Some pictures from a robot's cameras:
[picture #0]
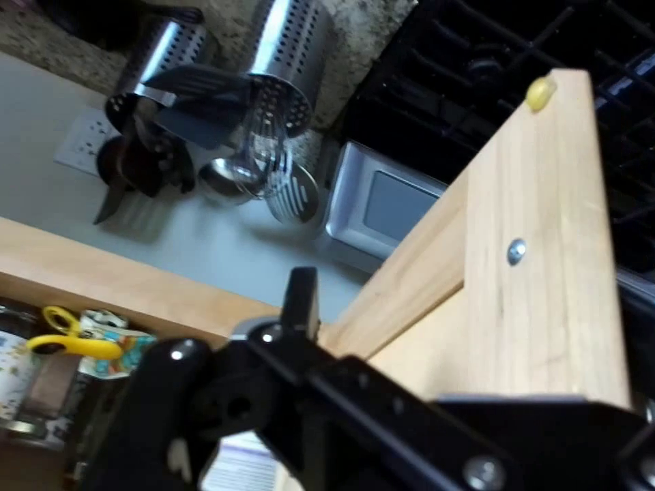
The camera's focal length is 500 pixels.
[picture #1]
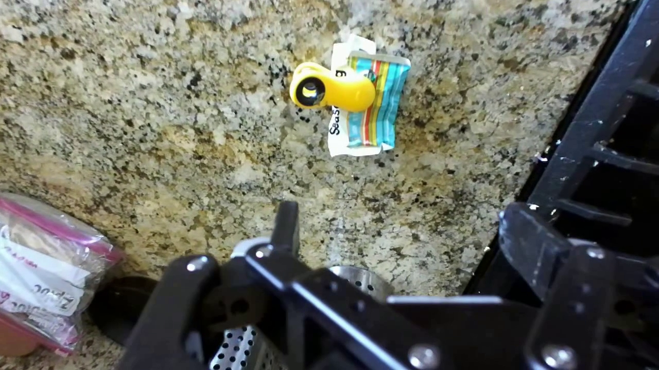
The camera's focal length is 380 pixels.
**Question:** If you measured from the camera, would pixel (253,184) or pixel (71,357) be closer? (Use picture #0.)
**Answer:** Pixel (71,357).

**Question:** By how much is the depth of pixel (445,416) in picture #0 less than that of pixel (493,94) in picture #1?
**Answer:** 25.4 cm.

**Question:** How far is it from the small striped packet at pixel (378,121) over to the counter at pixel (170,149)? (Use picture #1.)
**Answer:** 22.7 cm.

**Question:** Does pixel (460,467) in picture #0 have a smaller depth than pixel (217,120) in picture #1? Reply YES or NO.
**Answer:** YES.

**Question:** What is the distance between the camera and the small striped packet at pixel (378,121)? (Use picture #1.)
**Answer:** 35.4 cm.

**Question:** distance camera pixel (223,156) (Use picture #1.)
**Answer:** 40.7 cm.

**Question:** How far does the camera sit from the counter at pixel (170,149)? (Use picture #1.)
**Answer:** 41.0 cm.

